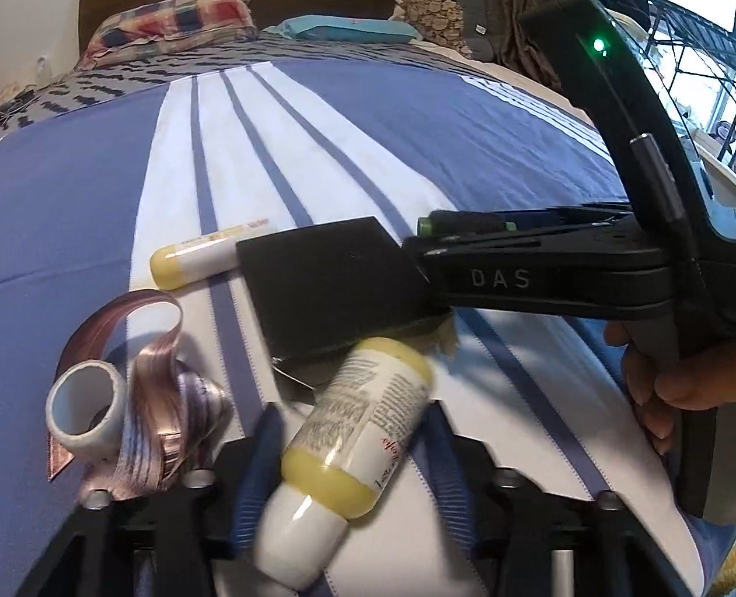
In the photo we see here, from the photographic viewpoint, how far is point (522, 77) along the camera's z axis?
1.038 meters

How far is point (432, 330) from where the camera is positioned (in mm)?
135

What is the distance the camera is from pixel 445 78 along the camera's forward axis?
2.163 ft

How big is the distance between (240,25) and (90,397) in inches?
53.13

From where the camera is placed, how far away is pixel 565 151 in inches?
17.03

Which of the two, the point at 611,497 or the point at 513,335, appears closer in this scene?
the point at 611,497

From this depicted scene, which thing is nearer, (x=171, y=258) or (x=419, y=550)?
(x=419, y=550)

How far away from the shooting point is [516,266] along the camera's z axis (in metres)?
0.102

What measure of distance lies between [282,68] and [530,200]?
1.749 ft

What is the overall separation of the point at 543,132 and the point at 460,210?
402mm

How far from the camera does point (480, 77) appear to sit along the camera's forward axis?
2.763 ft

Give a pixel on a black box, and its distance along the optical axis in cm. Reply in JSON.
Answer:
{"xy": [325, 283], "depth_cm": 13.9}

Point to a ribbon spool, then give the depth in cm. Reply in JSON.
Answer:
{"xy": [120, 411], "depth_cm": 8.6}

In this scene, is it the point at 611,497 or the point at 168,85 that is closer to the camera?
the point at 611,497

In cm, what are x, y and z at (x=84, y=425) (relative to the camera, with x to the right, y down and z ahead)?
(-9.6, 4.2, 8.8)

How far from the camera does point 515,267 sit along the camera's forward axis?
0.102 m

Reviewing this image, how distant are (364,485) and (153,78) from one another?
0.886m

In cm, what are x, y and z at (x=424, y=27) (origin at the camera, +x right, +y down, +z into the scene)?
(26.7, -124.1, 128.1)

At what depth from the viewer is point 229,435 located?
11.1cm
